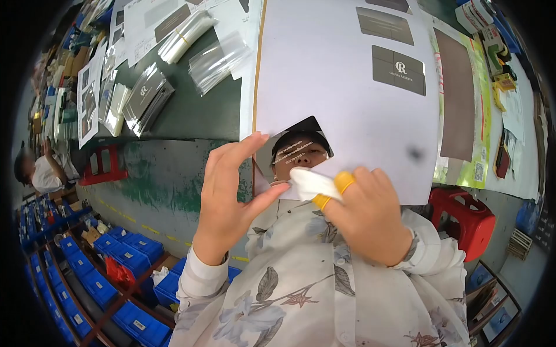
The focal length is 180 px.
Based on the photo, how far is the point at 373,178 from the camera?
0.167 meters

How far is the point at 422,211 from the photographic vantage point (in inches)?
32.63

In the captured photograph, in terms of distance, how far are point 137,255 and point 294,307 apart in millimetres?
1418

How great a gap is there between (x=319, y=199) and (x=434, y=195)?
3.546 feet

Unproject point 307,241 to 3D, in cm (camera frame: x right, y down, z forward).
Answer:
(5.3, 12.1, 30.1)

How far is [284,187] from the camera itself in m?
0.210

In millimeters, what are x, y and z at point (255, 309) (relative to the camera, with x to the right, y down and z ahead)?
(-28, 156, 162)

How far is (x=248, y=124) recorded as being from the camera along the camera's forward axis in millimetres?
223

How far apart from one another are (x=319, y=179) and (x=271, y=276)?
0.140 meters

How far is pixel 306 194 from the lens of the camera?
0.636ft

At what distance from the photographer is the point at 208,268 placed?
0.208 metres

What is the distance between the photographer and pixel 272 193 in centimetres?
20.5

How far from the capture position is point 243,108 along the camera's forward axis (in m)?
0.219

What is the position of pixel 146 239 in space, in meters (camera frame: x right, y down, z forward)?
(-1.238, 0.609, 1.261)

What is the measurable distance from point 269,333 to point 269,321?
0.017 m

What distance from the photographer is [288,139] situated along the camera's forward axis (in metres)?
0.434

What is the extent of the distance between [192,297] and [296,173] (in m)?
0.267
